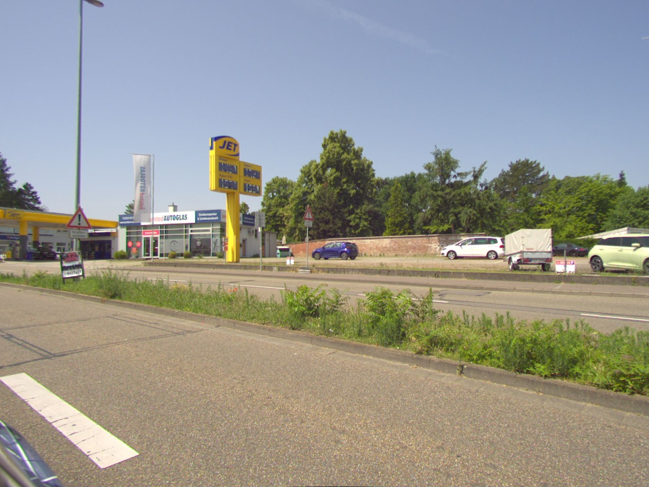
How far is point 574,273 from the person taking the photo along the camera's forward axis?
1414 centimetres

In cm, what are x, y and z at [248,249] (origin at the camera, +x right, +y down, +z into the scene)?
(-833, 63, 4487)

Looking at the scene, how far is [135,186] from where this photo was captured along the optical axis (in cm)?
2993

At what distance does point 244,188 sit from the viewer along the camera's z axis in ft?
89.3

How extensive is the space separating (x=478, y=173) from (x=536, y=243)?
25.3 m

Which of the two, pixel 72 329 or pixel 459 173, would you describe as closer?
pixel 72 329

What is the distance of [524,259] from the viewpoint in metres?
15.6

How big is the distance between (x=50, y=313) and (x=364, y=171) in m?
55.6

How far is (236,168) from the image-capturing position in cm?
2668

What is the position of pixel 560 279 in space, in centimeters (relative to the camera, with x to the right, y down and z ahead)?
(832, 122, 1402)

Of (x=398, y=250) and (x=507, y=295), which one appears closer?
(x=507, y=295)

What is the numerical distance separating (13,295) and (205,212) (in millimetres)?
26620

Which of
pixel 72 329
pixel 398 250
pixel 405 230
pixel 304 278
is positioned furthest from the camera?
pixel 405 230

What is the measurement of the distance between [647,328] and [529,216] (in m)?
67.3

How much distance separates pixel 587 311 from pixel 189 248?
123 ft

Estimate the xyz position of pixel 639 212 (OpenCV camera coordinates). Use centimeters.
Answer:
(4577, -432, 5747)

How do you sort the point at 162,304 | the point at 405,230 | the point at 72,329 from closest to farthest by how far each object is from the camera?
the point at 72,329, the point at 162,304, the point at 405,230

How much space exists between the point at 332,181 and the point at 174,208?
21427mm

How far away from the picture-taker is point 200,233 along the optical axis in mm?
40888

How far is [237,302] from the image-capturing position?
352 inches

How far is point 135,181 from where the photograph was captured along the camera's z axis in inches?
1177

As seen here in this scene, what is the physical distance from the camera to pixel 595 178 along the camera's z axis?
2838 inches

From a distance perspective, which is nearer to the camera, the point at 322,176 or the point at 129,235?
the point at 129,235
